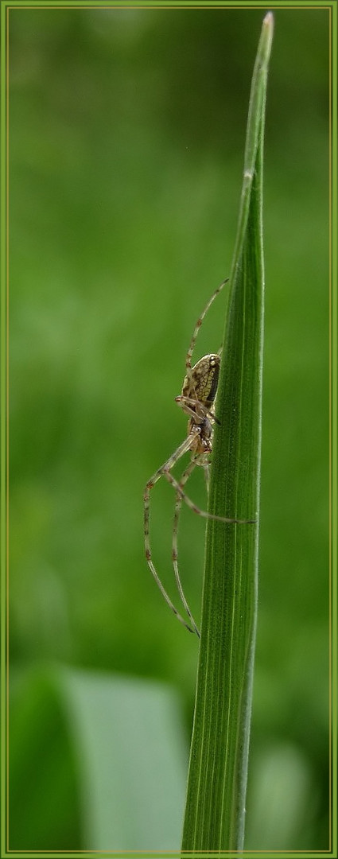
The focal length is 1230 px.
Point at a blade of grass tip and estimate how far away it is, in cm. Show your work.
Location: (230, 542)
Endpoints: (211, 849), (266, 19)
Span in pixels = sqrt((266 - 211)^2 + (849 - 19)^2) = 832 px
True span ≈ 7.6 cm
Depth = focal length * true span / span in pixels = 1230 * 7.6 / 832 = 11.2 cm
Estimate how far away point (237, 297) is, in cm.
11.0
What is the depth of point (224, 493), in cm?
11.4
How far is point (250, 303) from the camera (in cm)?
11.0
